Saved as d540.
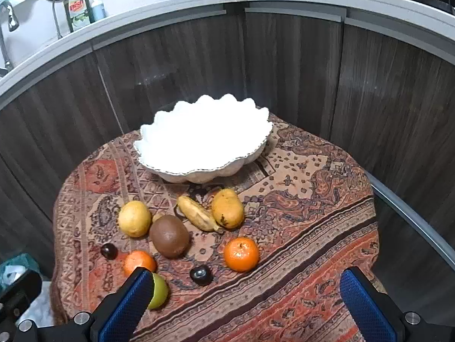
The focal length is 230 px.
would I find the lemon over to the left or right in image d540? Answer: left
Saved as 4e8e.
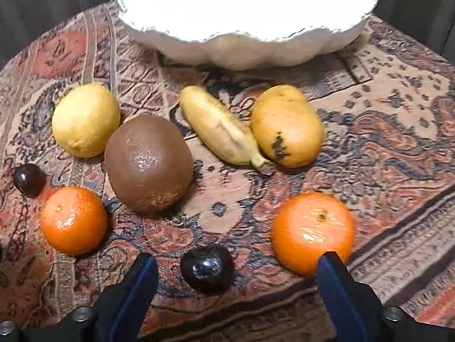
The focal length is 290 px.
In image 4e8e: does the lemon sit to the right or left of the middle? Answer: left
